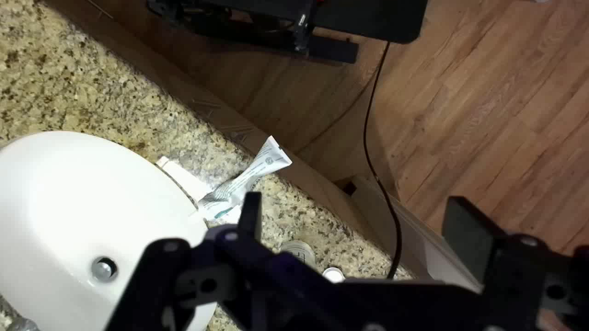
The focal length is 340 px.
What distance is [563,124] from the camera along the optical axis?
1319 millimetres

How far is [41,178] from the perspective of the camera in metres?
0.520

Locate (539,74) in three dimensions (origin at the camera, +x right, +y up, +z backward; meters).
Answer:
(0.934, 0.355, -1.294)

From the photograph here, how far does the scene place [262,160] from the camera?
43.7 cm

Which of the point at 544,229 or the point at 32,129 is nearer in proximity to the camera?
the point at 32,129

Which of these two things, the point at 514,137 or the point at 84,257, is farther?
the point at 514,137

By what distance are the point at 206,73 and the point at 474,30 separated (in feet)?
3.430

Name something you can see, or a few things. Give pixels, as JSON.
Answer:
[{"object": "faucet", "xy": [23, 324]}]

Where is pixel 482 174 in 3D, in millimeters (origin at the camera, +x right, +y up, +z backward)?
(754, -28, -1364)

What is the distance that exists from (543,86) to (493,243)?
150.5 centimetres

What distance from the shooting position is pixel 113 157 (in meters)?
0.495

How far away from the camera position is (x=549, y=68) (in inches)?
50.73

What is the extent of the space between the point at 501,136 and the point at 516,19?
0.437 meters

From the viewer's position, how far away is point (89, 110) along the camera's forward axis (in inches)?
18.87

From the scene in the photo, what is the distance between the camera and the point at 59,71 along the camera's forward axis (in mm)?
473

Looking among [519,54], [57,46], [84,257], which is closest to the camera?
[57,46]

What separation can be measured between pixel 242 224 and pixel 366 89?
1.296 m

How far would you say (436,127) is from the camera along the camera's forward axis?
134.3 cm
